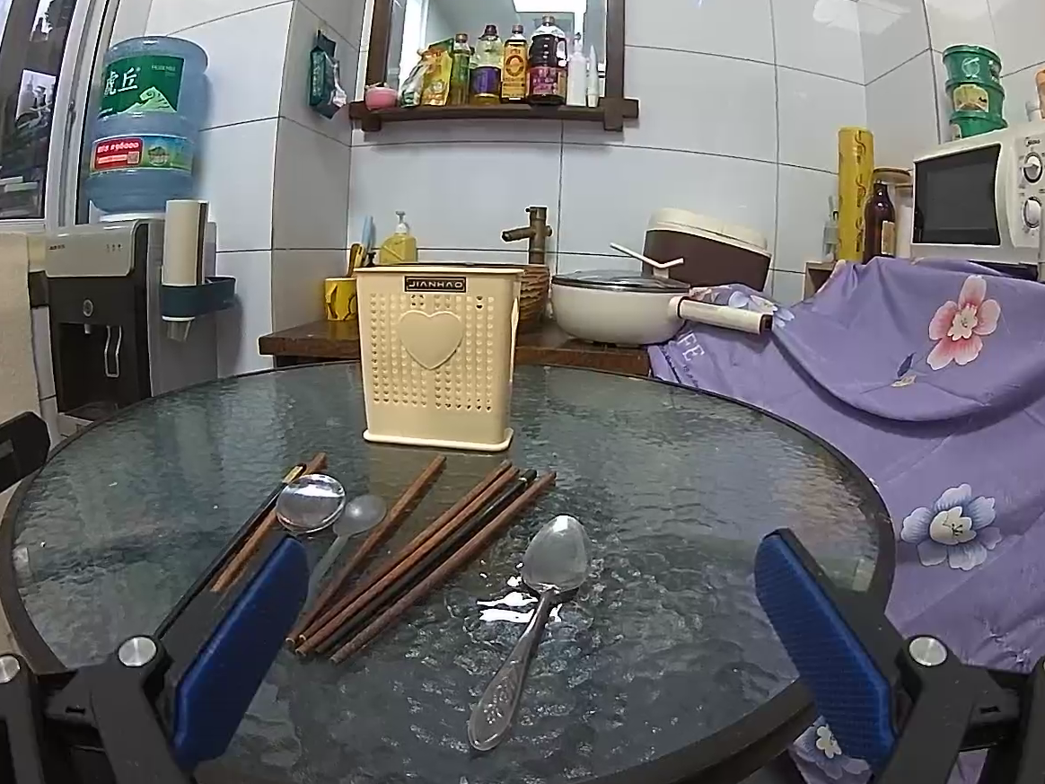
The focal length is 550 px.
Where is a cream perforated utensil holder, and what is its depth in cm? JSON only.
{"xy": [436, 330], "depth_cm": 46.2}
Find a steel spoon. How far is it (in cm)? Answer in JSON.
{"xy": [556, 560], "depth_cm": 28.2}
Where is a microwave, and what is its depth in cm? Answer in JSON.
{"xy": [979, 191], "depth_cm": 71.8}
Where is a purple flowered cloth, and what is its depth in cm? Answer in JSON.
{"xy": [955, 410], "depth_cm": 58.7}
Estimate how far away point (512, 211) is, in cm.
143.6
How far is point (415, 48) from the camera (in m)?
1.374
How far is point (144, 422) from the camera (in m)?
0.492
